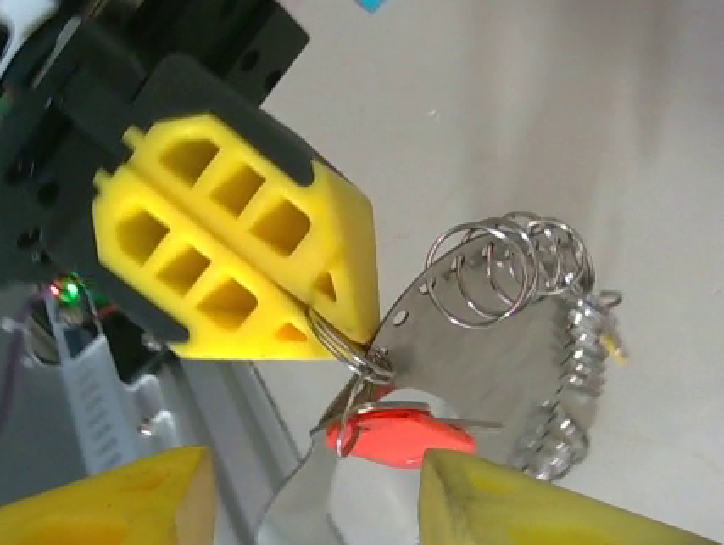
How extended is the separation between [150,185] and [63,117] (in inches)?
1.12

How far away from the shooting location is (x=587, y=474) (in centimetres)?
27.2

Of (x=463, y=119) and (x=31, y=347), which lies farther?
(x=31, y=347)

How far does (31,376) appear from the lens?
459 millimetres

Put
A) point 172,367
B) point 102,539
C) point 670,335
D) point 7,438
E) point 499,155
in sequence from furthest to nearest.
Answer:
point 7,438 > point 172,367 > point 499,155 > point 670,335 > point 102,539

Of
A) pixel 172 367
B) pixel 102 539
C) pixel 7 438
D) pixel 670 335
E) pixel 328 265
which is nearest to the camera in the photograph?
pixel 102 539

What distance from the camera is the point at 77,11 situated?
0.487ft

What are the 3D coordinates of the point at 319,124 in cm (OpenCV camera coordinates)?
(-2.7, -9.1, 40.8)

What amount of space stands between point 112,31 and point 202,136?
0.104 ft

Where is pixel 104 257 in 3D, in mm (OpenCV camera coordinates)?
(-56, -3, 139)

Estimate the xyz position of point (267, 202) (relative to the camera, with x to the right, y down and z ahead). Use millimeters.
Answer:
(-20, -14, 136)

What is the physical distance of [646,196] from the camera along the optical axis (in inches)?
11.76

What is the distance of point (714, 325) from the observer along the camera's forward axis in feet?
0.884

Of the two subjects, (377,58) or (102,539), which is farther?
(377,58)

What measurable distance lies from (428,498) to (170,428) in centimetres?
32.1

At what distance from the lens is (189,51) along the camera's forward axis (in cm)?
16.2

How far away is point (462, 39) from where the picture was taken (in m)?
0.377

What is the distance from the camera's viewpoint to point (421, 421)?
147 mm

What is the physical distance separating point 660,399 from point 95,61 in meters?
0.237

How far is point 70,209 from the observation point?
146 millimetres

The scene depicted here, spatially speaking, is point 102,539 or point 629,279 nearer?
point 102,539

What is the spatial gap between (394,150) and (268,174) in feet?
0.810

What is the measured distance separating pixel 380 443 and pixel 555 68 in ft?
0.840
